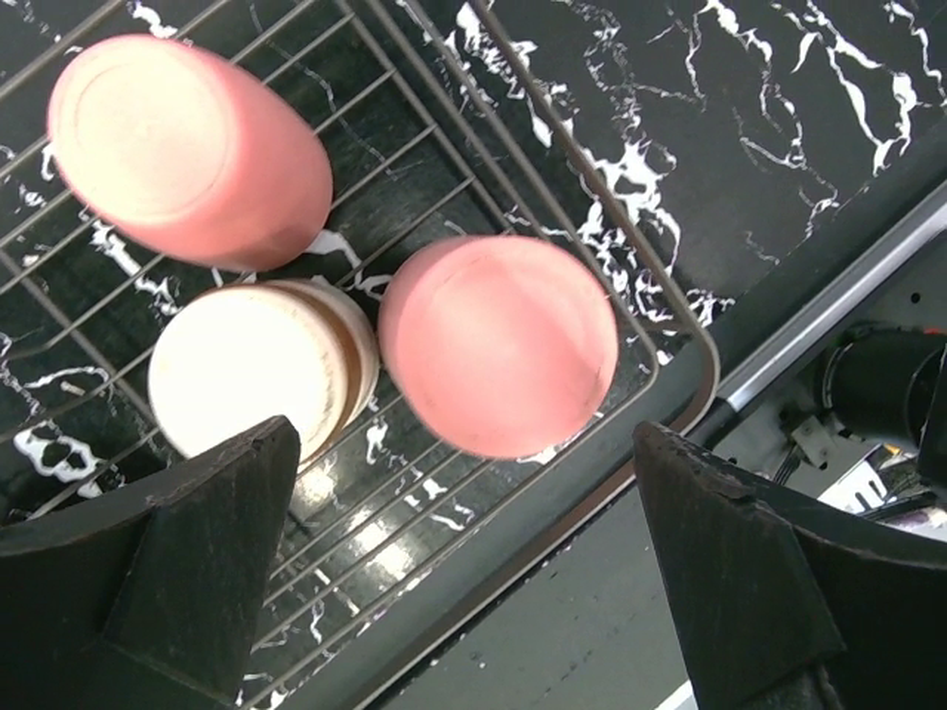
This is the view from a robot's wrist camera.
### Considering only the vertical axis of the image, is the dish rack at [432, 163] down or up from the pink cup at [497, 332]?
up

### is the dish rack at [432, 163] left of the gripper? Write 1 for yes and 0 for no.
1

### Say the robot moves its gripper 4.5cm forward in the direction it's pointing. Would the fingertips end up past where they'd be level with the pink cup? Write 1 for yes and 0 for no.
1

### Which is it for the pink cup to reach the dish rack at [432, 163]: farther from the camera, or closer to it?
farther

